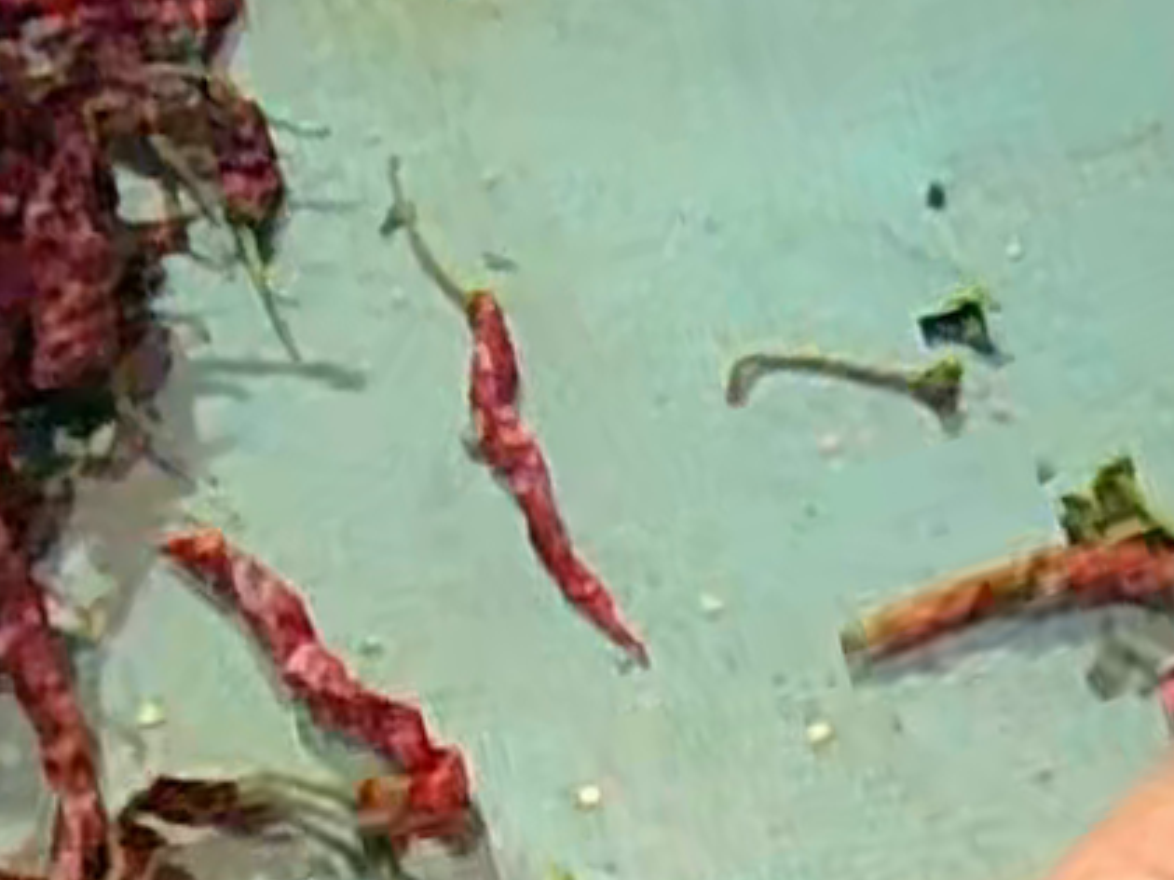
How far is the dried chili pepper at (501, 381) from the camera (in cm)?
46.6
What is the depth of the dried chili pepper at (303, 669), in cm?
42.5
